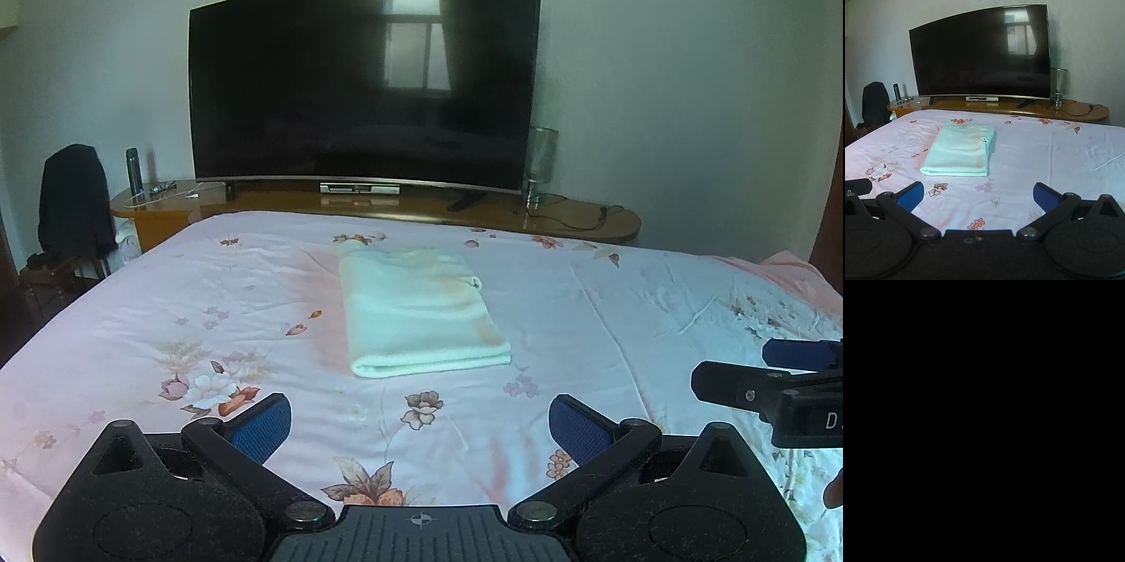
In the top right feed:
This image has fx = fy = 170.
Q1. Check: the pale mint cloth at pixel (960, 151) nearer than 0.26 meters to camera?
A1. Nope.

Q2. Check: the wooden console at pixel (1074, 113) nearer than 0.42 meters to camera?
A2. Nope.

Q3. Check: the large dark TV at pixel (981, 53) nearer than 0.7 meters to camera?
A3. Nope.

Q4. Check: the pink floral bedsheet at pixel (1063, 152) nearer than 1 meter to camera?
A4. Yep.

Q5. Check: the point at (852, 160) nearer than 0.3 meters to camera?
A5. Nope.

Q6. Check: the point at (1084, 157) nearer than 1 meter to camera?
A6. Yep.

